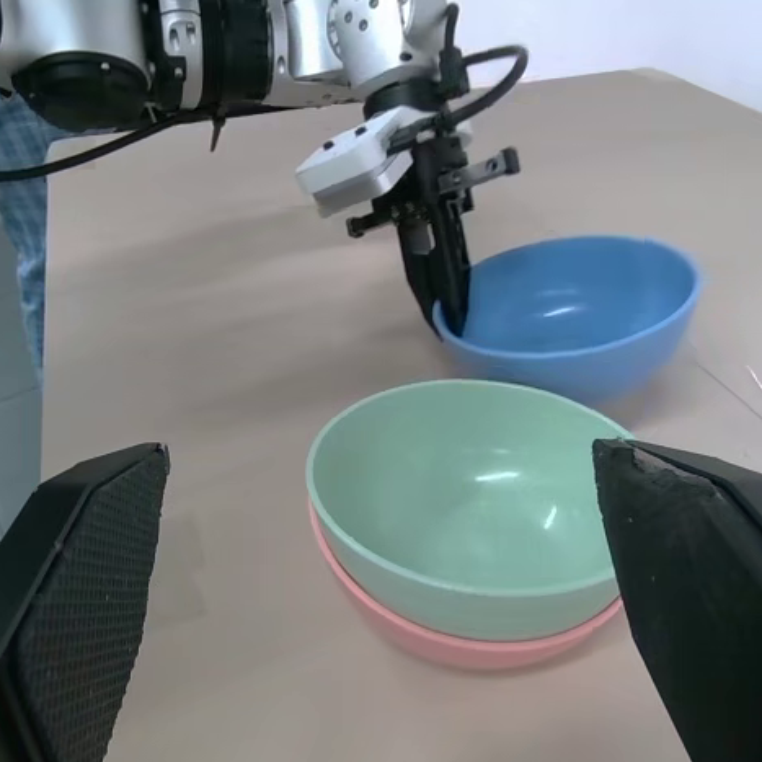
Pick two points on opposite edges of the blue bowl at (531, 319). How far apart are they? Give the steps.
Physical size ≈ 12.7 cm
Edges: (434, 319), (689, 319)
Apparent size = 689 - 434 = 255 px
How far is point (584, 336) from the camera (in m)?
0.391
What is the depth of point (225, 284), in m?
0.474
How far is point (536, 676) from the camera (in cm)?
26.0
